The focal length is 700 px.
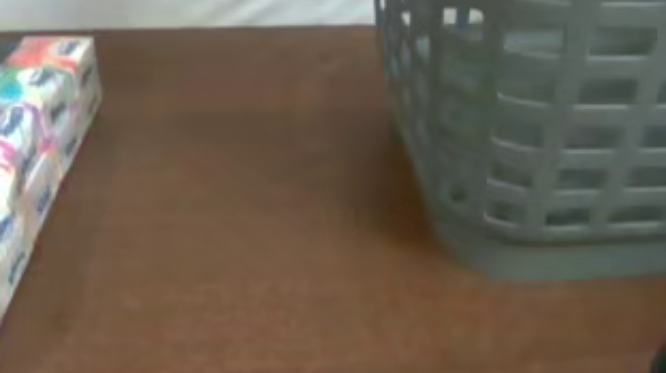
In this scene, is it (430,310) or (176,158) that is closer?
(430,310)

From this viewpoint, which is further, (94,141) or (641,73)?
(94,141)

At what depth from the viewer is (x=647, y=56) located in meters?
0.262

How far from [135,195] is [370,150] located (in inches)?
5.94

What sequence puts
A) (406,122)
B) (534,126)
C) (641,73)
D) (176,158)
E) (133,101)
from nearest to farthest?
(641,73), (534,126), (406,122), (176,158), (133,101)

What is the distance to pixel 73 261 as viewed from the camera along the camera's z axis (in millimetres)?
362

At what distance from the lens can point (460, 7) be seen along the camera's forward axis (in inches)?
10.76

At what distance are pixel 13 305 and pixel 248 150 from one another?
0.172 metres

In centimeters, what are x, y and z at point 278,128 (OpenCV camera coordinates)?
(-3.7, -4.0, 47.4)

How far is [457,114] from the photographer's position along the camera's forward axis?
1.010 feet

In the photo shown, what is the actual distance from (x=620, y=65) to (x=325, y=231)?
0.183 meters

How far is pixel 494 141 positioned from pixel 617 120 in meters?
0.050

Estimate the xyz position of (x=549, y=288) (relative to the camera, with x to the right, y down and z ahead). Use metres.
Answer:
(0.109, 0.051, 0.359)

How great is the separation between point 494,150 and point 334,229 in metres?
0.119

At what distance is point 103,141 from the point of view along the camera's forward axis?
452 mm

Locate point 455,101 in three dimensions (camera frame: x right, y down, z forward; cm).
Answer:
(5.4, -3.8, 30.6)

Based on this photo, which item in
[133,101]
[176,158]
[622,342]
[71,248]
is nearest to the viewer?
[622,342]

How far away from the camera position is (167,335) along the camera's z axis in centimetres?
32.6

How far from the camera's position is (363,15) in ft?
2.030

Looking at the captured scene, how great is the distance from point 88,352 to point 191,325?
0.153 feet

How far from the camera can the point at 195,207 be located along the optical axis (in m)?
0.402

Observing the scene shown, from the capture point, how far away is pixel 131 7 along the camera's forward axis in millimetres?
593

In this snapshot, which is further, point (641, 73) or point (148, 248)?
point (148, 248)
